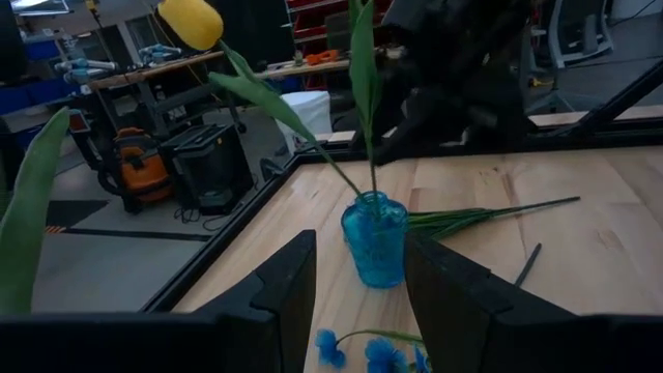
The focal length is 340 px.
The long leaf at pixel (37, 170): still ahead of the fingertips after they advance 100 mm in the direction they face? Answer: no
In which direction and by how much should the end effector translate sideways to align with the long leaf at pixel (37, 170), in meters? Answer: left 0.155 m
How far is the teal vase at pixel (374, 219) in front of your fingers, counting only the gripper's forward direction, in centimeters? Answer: about 21.0 cm
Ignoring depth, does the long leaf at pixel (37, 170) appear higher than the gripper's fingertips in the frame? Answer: yes
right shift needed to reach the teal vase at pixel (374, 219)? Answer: yes
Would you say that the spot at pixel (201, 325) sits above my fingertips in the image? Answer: no
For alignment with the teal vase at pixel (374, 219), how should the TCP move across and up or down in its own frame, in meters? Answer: right 0.030 m, down 0.087 m
